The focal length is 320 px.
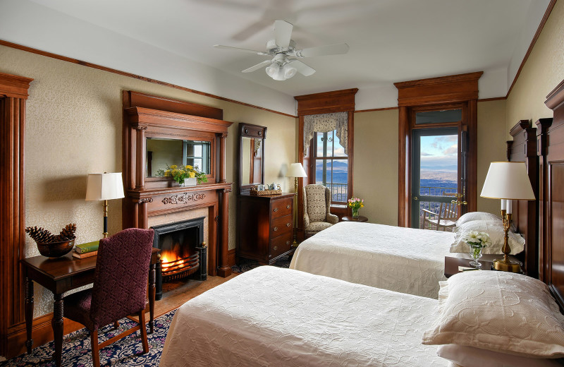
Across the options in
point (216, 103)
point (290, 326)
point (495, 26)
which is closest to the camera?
point (290, 326)

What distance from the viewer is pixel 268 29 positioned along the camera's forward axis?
9.98ft

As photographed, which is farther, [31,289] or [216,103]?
[216,103]

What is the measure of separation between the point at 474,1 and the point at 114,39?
323cm

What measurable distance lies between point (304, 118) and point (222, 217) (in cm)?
268

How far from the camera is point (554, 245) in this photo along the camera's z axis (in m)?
1.72

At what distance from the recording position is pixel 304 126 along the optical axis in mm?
6023

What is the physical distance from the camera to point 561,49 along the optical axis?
1.80m

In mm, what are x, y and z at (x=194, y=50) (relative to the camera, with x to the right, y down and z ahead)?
(-1001, -1516, 3650)

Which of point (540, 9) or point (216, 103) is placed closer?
point (540, 9)

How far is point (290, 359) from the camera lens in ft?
4.67

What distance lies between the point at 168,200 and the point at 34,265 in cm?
137

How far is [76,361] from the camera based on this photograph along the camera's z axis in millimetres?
2404

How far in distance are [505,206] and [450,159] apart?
298 cm

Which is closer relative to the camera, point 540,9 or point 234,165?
point 540,9

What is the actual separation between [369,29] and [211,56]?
1.86 metres

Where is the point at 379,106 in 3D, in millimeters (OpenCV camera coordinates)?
(1617, -1279, 5301)

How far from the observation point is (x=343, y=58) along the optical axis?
3.92 meters

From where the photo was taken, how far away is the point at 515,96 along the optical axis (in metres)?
3.65

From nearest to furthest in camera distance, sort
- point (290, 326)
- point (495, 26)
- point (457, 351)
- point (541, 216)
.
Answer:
point (457, 351)
point (290, 326)
point (541, 216)
point (495, 26)

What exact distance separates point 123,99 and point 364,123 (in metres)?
3.74

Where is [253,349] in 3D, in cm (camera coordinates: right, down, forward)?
(-14, 79, 152)

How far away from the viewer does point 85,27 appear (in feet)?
9.52
